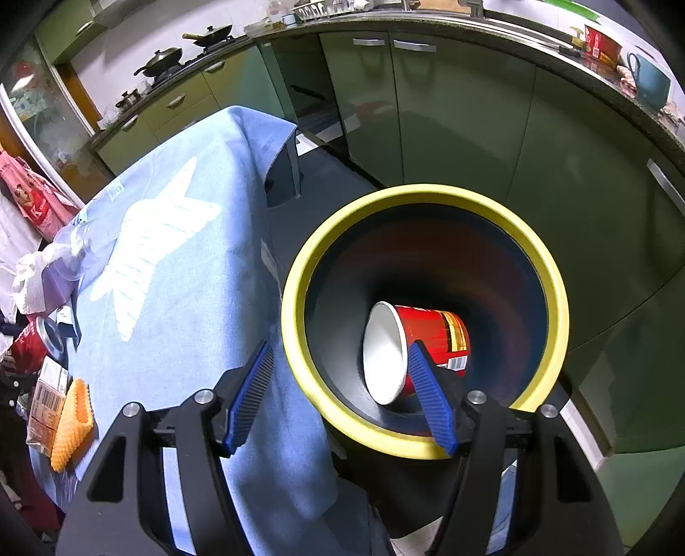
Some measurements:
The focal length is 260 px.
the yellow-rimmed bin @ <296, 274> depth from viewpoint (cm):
21.7
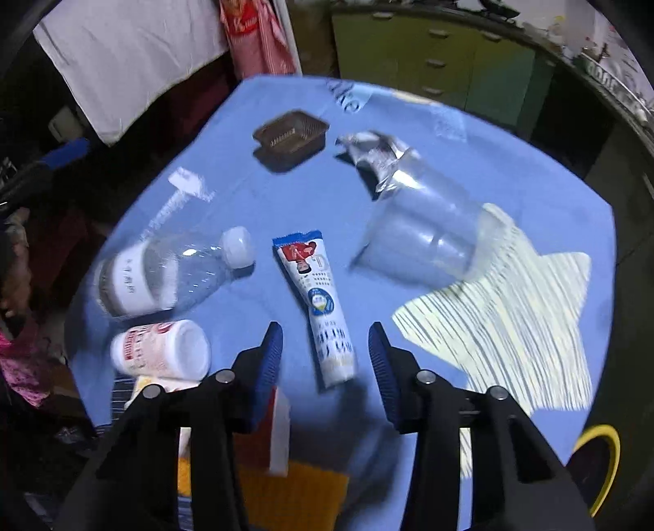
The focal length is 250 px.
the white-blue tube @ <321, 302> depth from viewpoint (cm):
15.4
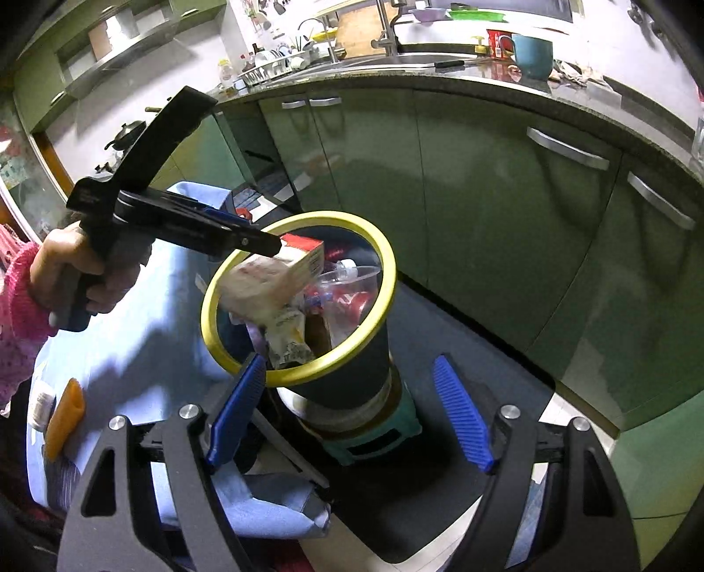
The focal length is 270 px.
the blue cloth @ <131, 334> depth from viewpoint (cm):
24.3
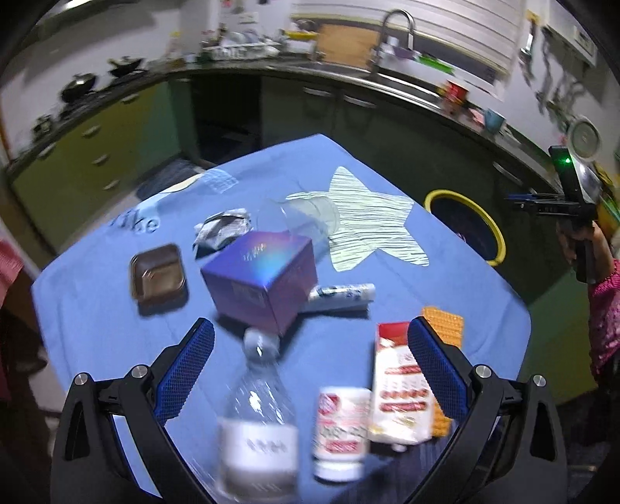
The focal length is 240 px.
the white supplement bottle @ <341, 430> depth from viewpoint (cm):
14.6
